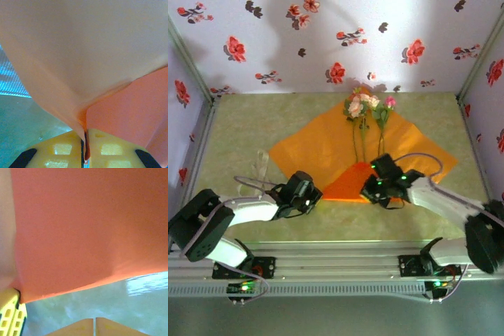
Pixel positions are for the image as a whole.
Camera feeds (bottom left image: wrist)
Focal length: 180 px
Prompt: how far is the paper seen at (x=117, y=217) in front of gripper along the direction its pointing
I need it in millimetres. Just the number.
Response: 59

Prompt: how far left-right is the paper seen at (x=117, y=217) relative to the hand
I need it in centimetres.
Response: right: 1.7

